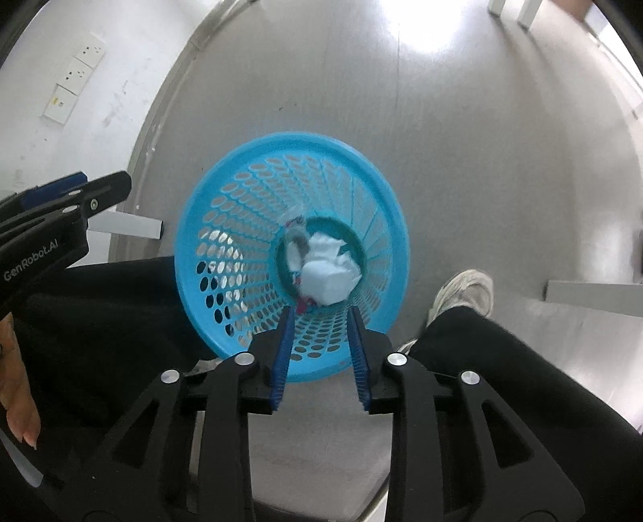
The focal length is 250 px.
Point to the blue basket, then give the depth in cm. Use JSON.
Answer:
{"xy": [224, 201], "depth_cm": 30.7}

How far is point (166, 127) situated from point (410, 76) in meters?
0.733

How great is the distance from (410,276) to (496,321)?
8.85 inches

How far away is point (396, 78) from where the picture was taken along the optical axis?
0.478 metres

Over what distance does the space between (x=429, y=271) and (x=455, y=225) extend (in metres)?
0.111

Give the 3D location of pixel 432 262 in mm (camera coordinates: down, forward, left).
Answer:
(15, 448, -221)

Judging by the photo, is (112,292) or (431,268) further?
(431,268)

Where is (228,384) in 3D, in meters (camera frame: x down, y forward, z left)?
(0.041, 0.066, 0.029)

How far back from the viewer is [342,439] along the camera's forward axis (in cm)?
45.4

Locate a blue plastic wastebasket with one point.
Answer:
(289, 257)

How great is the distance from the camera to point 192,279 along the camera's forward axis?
0.276 meters

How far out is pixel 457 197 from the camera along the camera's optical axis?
44.2cm

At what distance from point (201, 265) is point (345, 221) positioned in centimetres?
28.0

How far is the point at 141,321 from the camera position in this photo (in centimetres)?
22.6

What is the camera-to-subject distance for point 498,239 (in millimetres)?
419

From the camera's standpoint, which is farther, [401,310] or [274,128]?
[274,128]

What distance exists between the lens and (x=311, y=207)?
0.449 m

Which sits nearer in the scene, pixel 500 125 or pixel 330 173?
pixel 330 173

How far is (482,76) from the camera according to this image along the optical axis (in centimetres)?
43.0
